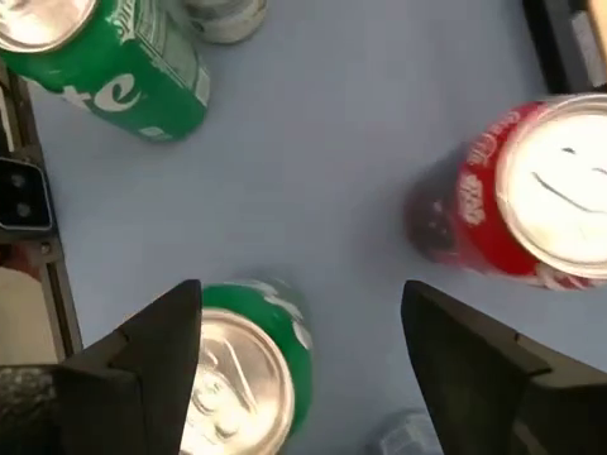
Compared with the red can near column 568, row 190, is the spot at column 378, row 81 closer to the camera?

Nope

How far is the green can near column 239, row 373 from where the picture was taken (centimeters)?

12.4 cm

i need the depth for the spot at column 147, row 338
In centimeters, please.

6.7 cm

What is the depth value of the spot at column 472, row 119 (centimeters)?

24.8 cm

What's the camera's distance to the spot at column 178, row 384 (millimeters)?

79 mm

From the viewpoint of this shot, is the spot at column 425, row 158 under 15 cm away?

Nope

